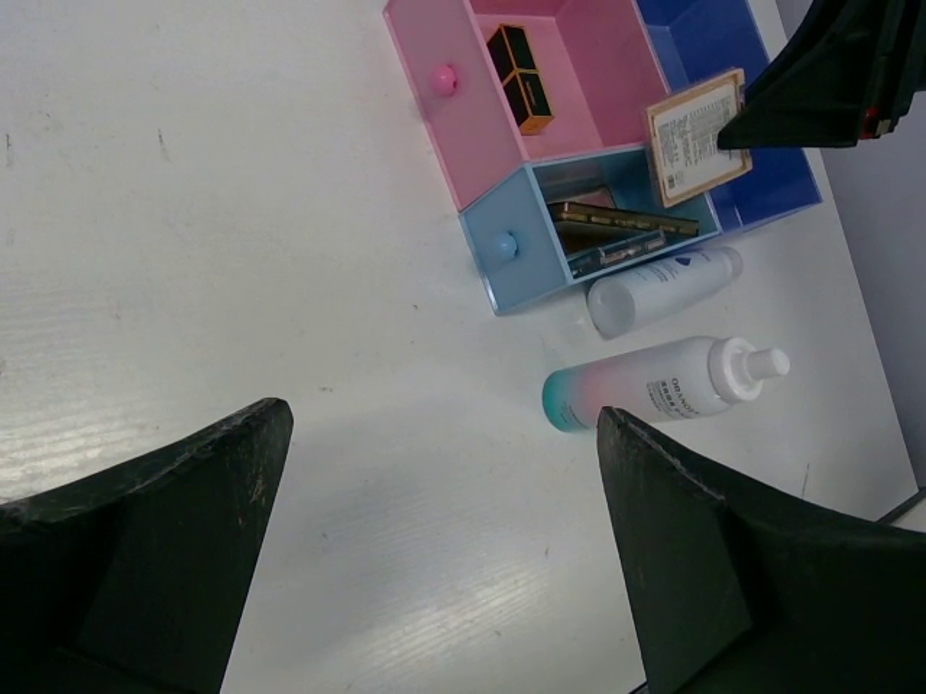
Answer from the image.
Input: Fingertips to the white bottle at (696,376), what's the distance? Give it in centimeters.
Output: 18.8 cm
